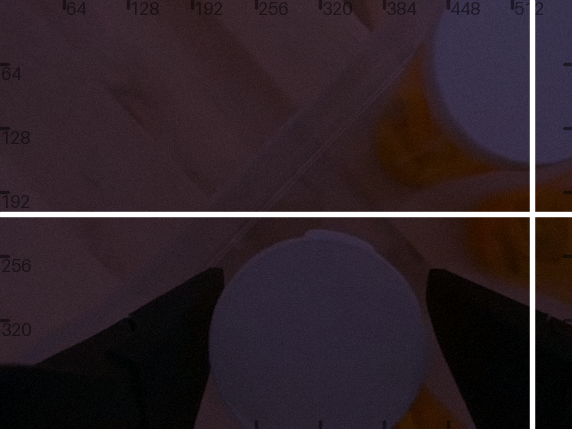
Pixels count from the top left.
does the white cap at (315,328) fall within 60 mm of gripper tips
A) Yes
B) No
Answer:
A
